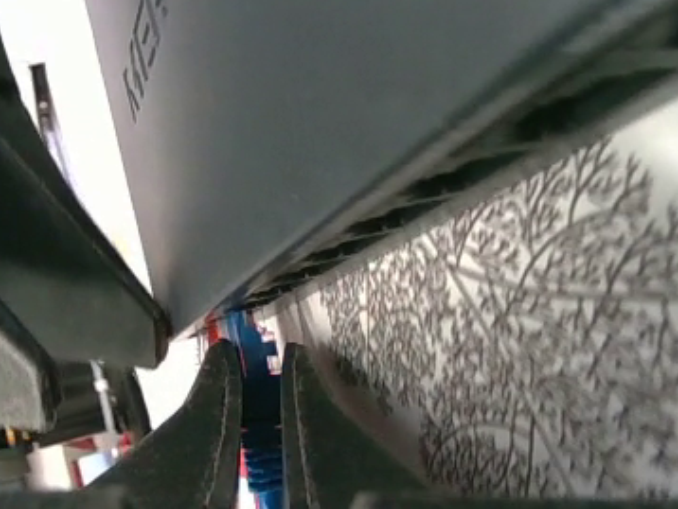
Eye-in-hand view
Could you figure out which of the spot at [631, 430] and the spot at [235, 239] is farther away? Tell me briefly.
That's the spot at [235, 239].
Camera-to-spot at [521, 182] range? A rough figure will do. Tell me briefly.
Depth: 0.09 metres.
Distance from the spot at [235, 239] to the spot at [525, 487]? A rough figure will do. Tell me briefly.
Looks like 0.05 metres.
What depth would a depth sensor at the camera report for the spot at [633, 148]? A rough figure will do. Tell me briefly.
0.07 metres.
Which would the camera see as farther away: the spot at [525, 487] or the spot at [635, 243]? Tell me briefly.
The spot at [525, 487] is further.
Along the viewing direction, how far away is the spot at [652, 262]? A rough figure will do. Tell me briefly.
Looks like 0.07 metres.
